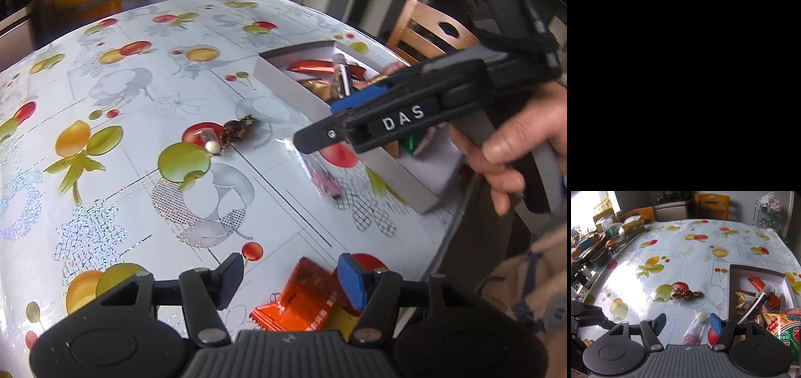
**Question:** What's the depth to the spot at pixel (673,282)?
a. 135 mm
b. 201 mm
c. 298 mm
d. 91 mm
**Answer:** c.

**Question:** I need the depth offset of the spot at pixel (709,278) relative to the dark tube located at (756,305), please.
a. 263 mm
b. 397 mm
c. 116 mm
d. 174 mm
**Answer:** c.

**Question:** What is the depth value of the spot at pixel (704,230)?
a. 479 mm
b. 947 mm
c. 673 mm
**Answer:** a.

**Question:** What's the camera's distance to the spot at pixel (633,251)?
a. 1488 mm
b. 443 mm
c. 664 mm
d. 994 mm
**Answer:** b.

**Question:** Depth reading at the spot at pixel (774,276)?
a. 62 mm
b. 472 mm
c. 122 mm
d. 240 mm
**Answer:** d.

**Question:** How long would a straight line from the dark tube located at (756,305) to the spot at pixel (774,276) be?
a. 156 mm
b. 101 mm
**Answer:** a.

